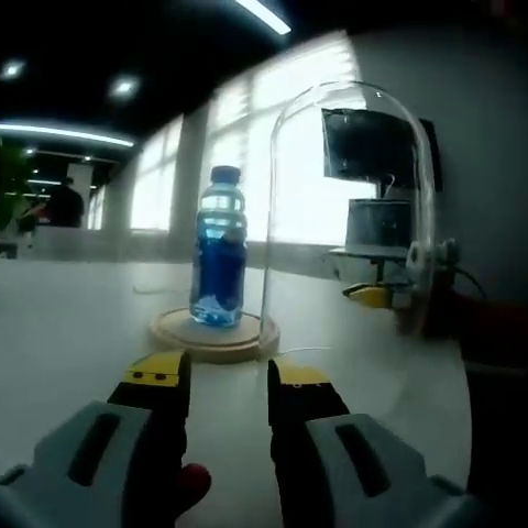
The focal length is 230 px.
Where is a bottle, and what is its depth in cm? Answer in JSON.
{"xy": [222, 224], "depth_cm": 27.9}
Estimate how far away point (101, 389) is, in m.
0.15
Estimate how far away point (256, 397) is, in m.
0.17
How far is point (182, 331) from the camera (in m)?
0.27
